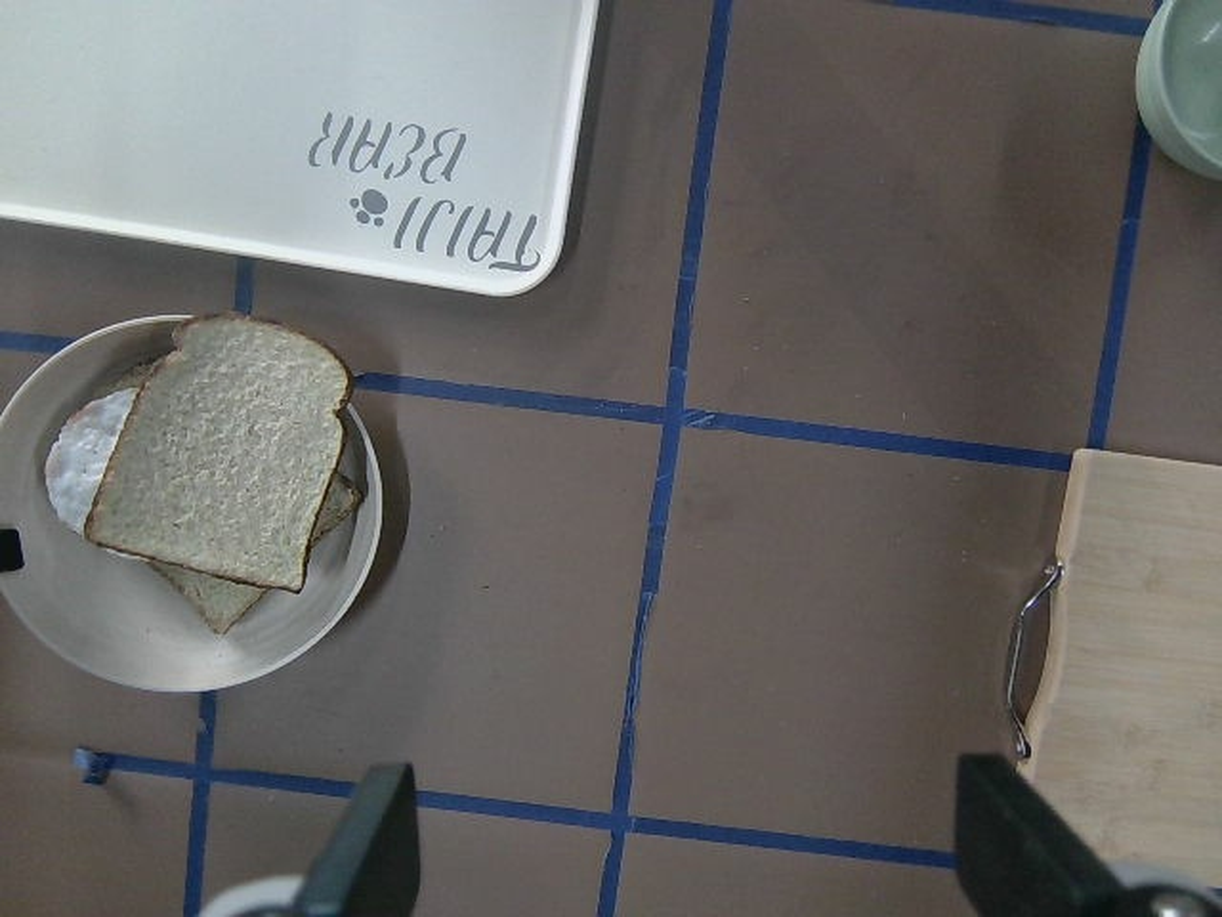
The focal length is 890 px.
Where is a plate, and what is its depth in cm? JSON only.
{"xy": [90, 602], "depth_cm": 49.4}
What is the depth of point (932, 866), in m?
0.51
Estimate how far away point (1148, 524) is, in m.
0.48
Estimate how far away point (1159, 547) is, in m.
0.48
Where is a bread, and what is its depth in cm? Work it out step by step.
Location: (222, 463)
Edge pixels: (189, 568), (261, 322)
Size in the image = √((261 − 189)² + (568 − 322)²) = 256 px
True size ≈ 13.3 cm
Depth = focal length × true size / size in the image = 890 × 13.3 / 256 = 46.2 cm
